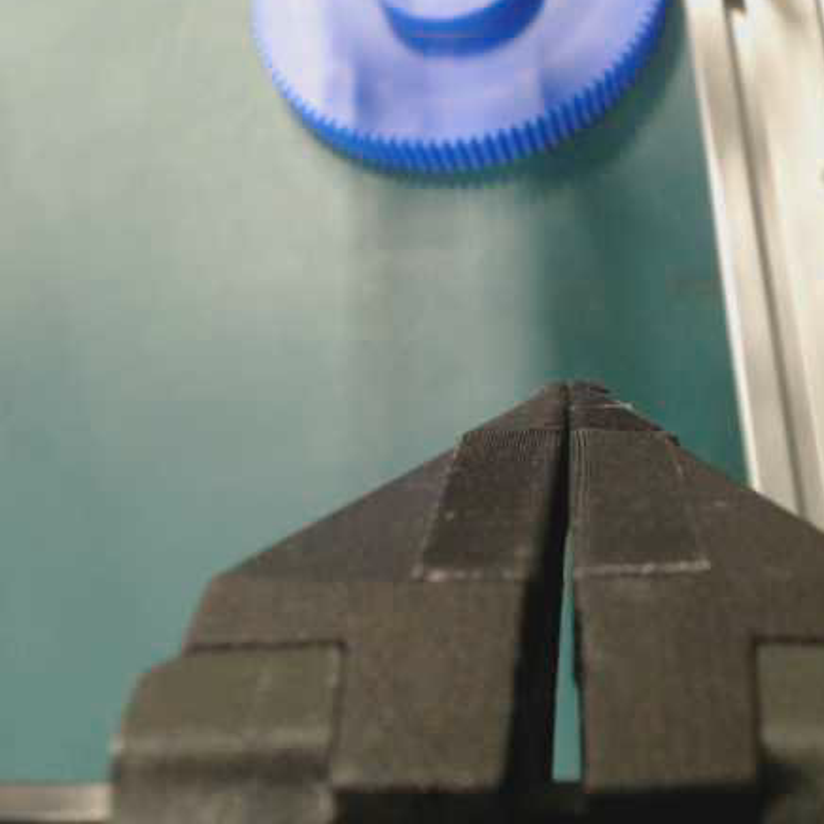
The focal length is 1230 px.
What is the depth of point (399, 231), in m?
0.415
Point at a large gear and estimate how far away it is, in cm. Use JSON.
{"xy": [435, 44], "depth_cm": 41.6}
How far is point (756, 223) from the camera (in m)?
0.381
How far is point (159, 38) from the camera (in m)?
0.467
